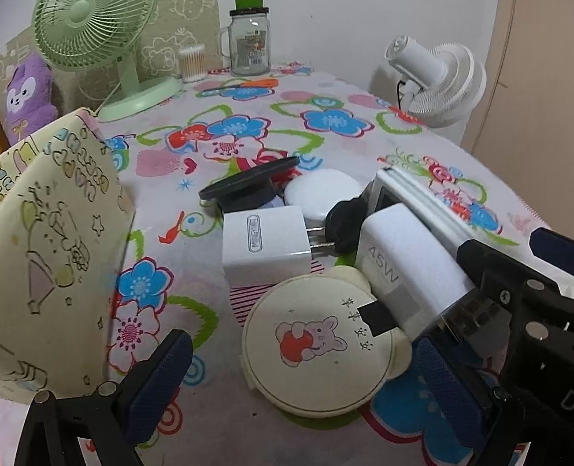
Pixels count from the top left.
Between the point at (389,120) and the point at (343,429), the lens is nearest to the point at (343,429).
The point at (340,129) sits 0.28 metres from the camera.
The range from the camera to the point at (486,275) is 0.09 metres.
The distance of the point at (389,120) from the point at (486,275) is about 0.27 metres.
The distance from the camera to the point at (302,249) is 0.13 metres.
